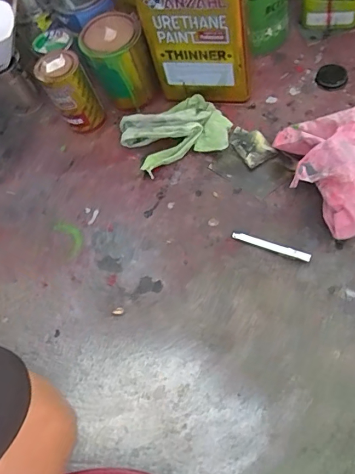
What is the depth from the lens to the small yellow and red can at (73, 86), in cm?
75.5
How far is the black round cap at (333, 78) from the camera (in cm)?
79.3
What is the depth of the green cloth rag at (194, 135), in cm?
73.7
